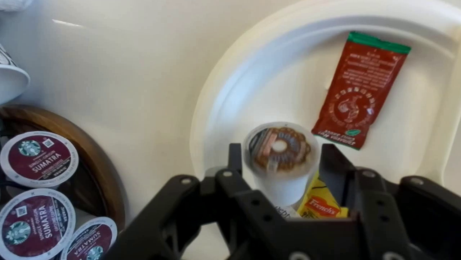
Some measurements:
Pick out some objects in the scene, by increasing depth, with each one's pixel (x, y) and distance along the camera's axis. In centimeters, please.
- white paper cup: [282, 157], 16.1 cm
- red sriracha packet: [368, 67], 18.1 cm
- white paper cup: [36, 224], 18.6 cm
- white plate: [282, 68], 19.8 cm
- white paper cup: [36, 159], 20.0 cm
- yellow mustard packet: [318, 202], 22.1 cm
- round brown wooden tray: [94, 189], 23.9 cm
- white paper cup: [14, 80], 24.0 cm

